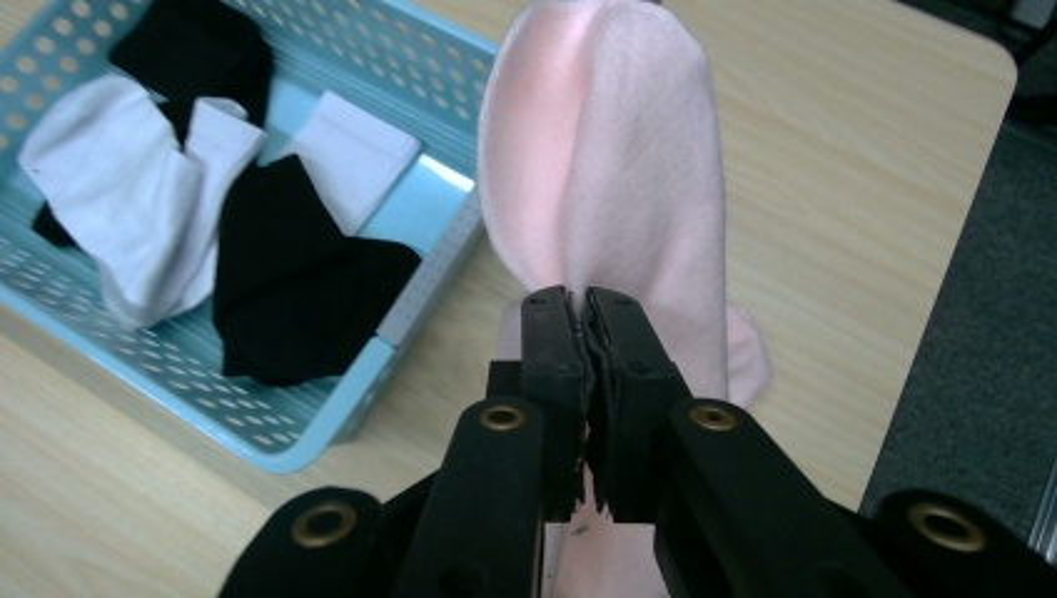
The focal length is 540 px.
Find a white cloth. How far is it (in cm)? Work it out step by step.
Position in the image: (355, 150)
Edges: (319, 192), (374, 118)
Apparent size = √((374 - 319)² + (192 - 118)²) = 92 px
True size ≈ 5.6 cm
Depth = focal length · true size / apparent size = 540 · 5.6 / 92 = 32.9 cm
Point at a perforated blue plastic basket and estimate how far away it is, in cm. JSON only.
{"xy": [372, 51], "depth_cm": 30.5}
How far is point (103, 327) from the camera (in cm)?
24.6
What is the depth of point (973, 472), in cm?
87.7
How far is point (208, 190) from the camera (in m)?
0.288
